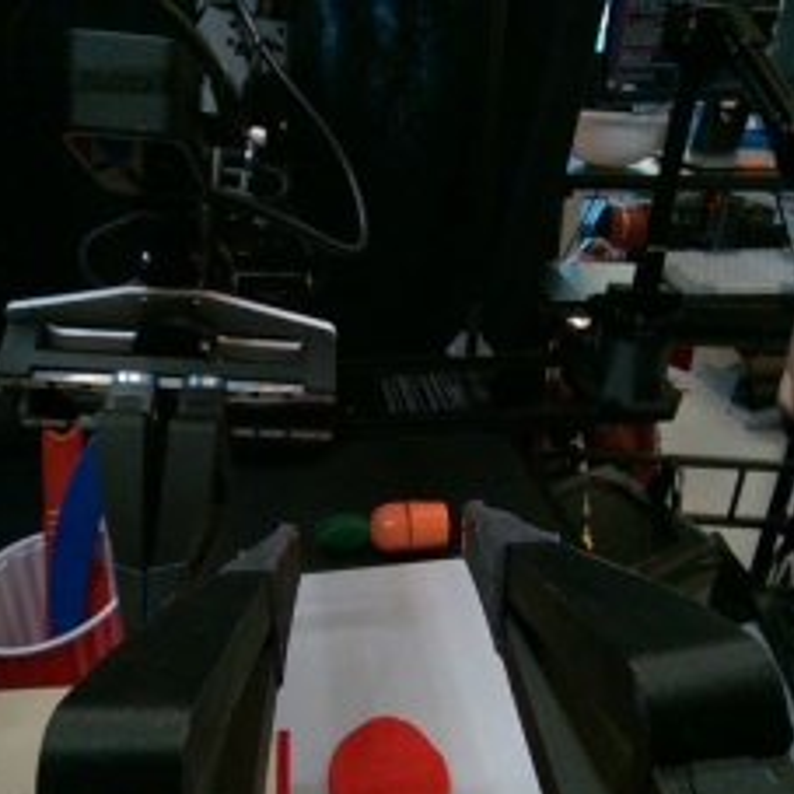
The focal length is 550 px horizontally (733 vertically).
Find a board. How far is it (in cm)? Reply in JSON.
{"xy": [449, 683], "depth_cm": 41.8}
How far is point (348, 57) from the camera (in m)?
0.818
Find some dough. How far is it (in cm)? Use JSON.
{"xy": [386, 781], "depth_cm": 34.7}
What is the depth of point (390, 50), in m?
0.816
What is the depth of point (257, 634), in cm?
10.4
